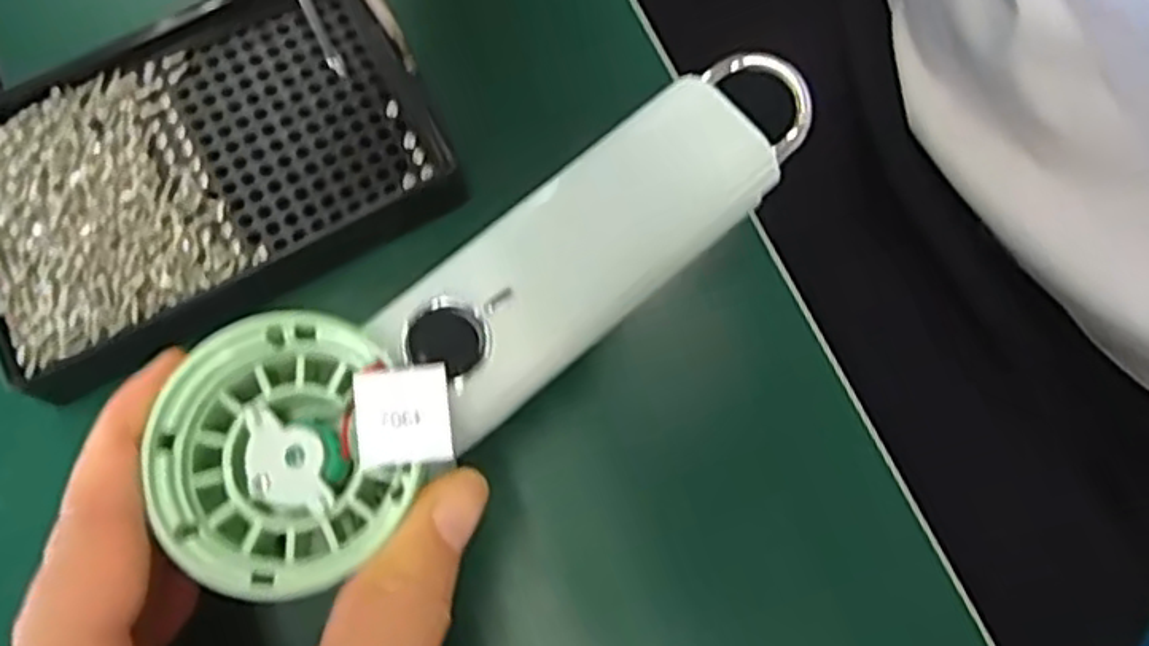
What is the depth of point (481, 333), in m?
0.21
